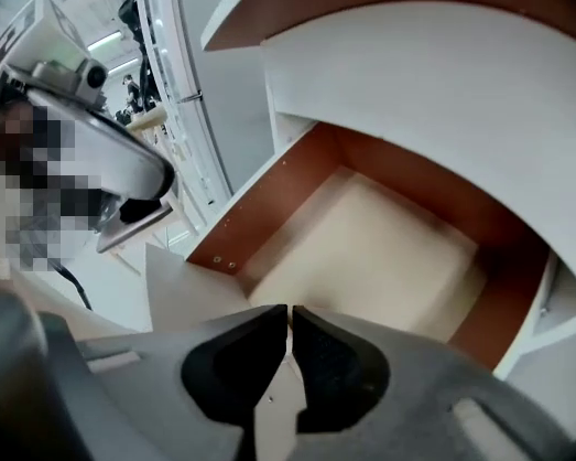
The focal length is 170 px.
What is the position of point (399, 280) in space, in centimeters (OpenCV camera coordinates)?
(14.3, 6.5, 18.6)

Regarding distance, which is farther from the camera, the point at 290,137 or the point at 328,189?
the point at 328,189

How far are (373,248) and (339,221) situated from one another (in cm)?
6.2

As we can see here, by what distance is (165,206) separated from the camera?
56.0 centimetres

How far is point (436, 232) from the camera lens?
180 mm

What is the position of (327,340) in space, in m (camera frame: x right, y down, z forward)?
(0.019, 0.053, 0.070)

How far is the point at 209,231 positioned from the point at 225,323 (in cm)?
14.8

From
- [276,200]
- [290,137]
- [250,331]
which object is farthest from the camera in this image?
[276,200]

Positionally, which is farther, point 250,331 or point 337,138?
point 337,138

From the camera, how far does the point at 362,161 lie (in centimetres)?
21.9

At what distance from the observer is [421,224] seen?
19.1 cm

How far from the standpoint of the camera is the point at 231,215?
0.204 metres

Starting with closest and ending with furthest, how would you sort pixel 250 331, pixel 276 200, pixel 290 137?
pixel 250 331
pixel 290 137
pixel 276 200

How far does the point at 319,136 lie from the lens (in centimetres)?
20.5

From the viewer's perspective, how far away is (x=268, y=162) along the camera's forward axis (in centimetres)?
19.7

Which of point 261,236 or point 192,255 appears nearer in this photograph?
point 192,255

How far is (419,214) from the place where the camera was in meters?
0.195

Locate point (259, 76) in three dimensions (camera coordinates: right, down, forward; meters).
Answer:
(-0.093, -0.487, 0.411)

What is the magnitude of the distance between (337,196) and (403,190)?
3.82 inches

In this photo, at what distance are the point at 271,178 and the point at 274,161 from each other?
0.021m

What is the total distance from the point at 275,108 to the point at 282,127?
0.025 m

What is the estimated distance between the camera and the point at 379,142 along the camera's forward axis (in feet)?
0.574
